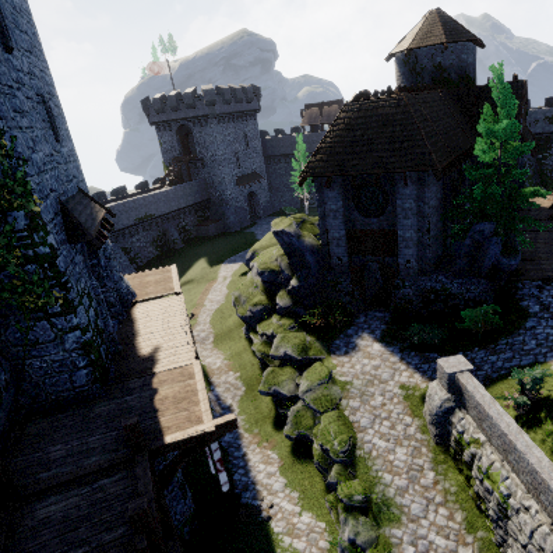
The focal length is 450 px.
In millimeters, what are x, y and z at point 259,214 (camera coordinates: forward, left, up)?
(66661, 2288, 8833)

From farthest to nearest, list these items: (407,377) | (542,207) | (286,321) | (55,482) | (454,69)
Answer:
(542,207), (454,69), (286,321), (407,377), (55,482)

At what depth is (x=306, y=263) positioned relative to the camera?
25247 millimetres

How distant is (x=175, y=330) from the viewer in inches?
733

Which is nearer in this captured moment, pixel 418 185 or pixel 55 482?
pixel 55 482

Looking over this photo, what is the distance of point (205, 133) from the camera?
2310 inches

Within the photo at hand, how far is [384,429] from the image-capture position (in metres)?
16.8

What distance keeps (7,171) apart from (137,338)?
809 cm

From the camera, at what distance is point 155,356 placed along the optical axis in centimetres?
1663

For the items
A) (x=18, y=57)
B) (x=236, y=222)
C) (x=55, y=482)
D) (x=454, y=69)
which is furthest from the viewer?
(x=236, y=222)

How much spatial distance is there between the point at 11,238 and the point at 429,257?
17.3m

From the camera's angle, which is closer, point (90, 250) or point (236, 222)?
point (90, 250)

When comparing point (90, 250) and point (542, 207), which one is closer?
point (90, 250)

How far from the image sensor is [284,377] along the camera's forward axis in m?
21.1

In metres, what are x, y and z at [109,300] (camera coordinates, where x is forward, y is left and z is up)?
(20.27, 7.22, -1.15)

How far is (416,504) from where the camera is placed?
45.9 ft

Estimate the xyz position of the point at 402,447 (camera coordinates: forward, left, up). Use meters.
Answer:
(15.95, -4.77, -6.44)

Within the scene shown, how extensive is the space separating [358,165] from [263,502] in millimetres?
15652

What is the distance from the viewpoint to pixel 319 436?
17.3m

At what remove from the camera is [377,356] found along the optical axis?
2052 cm

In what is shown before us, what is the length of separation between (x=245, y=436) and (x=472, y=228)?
48.0 ft

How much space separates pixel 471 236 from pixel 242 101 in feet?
154

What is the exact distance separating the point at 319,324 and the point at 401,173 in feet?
28.9
